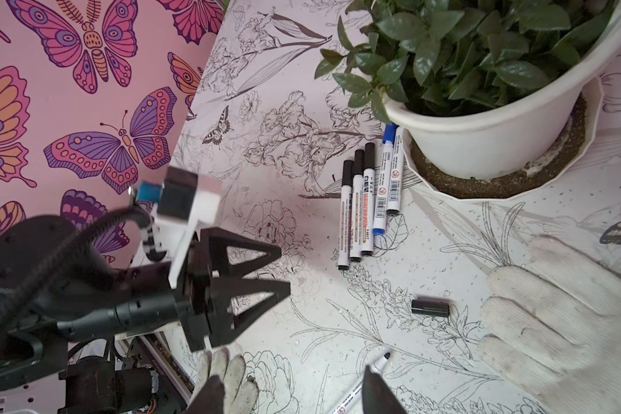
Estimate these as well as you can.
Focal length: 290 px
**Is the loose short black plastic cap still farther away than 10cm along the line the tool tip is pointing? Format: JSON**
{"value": true}

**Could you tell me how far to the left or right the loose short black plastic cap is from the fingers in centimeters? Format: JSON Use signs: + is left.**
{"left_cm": -14.3}

